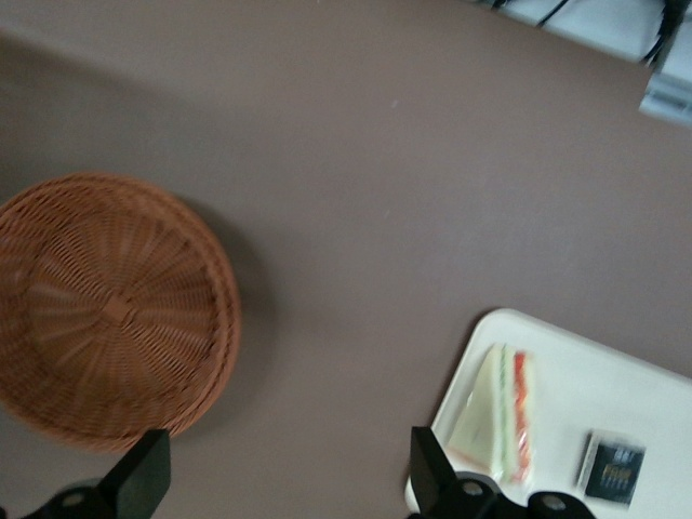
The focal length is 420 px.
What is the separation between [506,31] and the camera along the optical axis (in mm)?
453

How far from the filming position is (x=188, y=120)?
0.464 metres

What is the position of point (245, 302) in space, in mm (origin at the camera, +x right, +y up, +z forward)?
(-118, -43, 481)

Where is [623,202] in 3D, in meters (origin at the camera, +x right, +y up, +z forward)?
(0.308, 0.070, 0.468)

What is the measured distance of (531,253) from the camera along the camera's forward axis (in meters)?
0.474

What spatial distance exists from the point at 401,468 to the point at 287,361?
0.188 m

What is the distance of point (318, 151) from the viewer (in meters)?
0.466

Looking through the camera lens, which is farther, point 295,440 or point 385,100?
point 295,440

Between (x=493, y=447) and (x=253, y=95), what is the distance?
1.531 ft

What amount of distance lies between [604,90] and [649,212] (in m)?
0.145

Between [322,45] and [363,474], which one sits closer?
[322,45]

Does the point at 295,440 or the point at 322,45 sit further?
the point at 295,440

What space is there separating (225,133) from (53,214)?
0.200 meters

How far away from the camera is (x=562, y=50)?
0.454 metres

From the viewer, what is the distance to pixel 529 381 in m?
0.471

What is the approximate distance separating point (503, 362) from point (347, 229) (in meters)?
0.230

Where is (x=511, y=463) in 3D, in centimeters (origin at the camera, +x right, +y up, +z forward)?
(17.4, -21.1, 44.4)

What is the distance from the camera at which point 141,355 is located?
0.473m

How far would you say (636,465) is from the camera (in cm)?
46.8

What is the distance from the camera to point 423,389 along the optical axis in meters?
0.489

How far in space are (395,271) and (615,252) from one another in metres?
0.252
